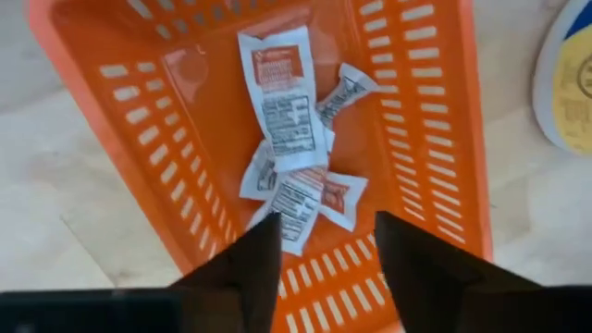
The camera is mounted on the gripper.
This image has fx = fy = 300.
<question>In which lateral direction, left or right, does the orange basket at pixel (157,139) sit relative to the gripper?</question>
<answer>left</answer>
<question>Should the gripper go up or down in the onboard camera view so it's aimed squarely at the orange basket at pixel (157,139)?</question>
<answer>up</answer>
